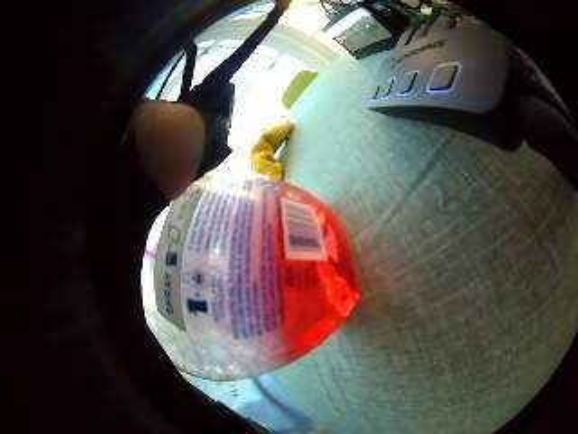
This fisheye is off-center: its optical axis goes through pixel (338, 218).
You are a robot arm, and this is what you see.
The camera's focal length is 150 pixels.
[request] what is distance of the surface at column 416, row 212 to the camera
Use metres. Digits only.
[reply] 0.068
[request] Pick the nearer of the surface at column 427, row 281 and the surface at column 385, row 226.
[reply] surface at column 427, row 281
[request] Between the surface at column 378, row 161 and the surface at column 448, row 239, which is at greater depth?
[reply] surface at column 378, row 161
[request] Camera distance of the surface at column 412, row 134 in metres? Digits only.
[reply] 0.069
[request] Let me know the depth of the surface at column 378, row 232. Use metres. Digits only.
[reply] 0.083
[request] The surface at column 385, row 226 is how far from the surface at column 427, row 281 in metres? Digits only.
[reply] 0.037
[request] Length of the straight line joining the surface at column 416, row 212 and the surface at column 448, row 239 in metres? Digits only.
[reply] 0.022
